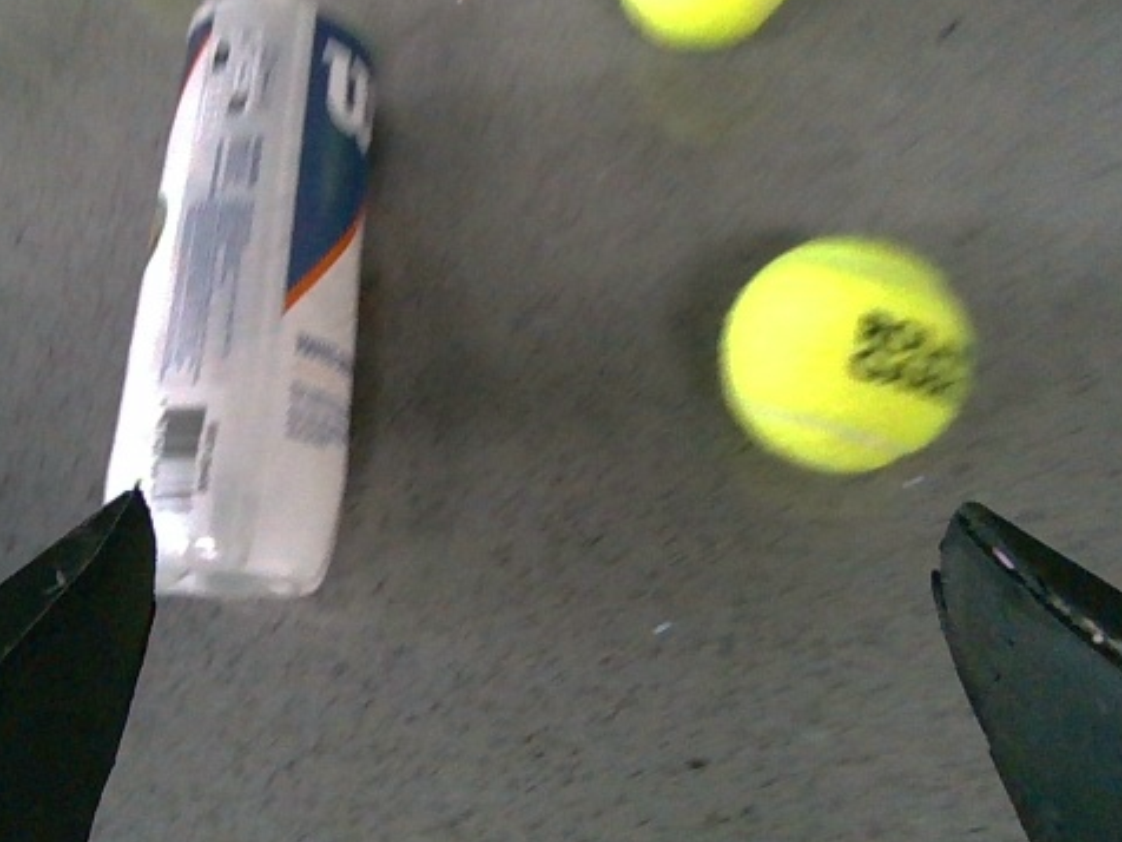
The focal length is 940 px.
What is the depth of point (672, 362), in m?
0.320
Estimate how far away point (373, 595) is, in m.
0.314
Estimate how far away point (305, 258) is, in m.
0.303
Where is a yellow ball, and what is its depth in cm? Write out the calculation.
Pixel: (845, 347)
Edge pixels: (734, 410), (956, 299)
Size in the image = sqrt((956 - 734)^2 + (410 - 299)^2) = 248 px
True size: about 6.5 cm
Depth = focal length * true size / size in the image = 940 * 6.5 / 248 = 24.6 cm
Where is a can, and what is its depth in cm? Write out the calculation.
Pixel: (232, 430)
Edge pixels: (146, 275), (357, 311)
Size in the image = sqrt((357 - 146)^2 + (311 - 275)^2) = 214 px
True size: about 6.9 cm
Depth = focal length * true size / size in the image = 940 * 6.9 / 214 = 30.3 cm
